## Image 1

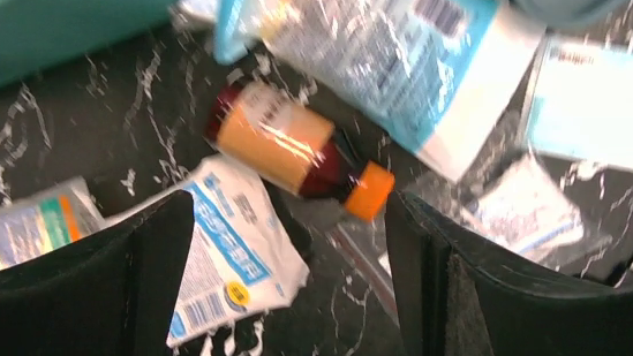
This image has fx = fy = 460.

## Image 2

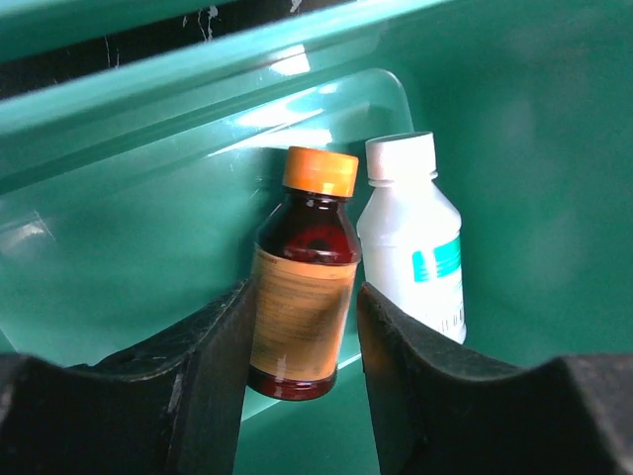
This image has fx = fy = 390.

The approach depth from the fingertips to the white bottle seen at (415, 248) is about 0.017 metres.
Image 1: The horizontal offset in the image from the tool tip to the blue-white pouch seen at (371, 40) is 0.039 metres to the right.
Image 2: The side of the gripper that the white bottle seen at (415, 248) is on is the right.
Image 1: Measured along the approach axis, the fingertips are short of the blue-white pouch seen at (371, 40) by 0.102 metres.
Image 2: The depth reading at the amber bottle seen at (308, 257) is 0.138 metres.
